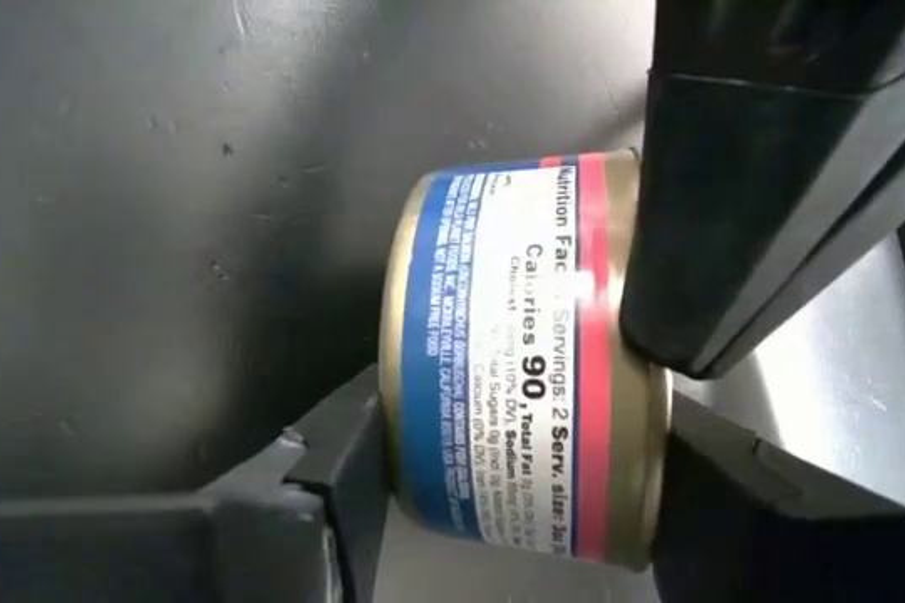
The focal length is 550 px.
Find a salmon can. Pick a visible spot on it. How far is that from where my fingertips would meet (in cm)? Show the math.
Where the fingertips would meet: pixel (507, 395), depth: about 10.9 cm
Salmon can: pixel (527, 404), depth: about 7.7 cm
Ahead = object depth - fingertip depth = 7.7 - 10.9 = -3.2 cm
Right of the fingertips: about 0.0 cm
Down from the fingertips: about -0.4 cm
Straight-line distance = sqrt(ahead^2 + right^2 + down^2) = sqrt((-3.2)^2 + 0.0^2 + (-0.4)^2) = 3.2 cm
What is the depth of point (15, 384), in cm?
9.9
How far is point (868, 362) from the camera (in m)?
0.357
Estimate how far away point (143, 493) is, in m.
0.107
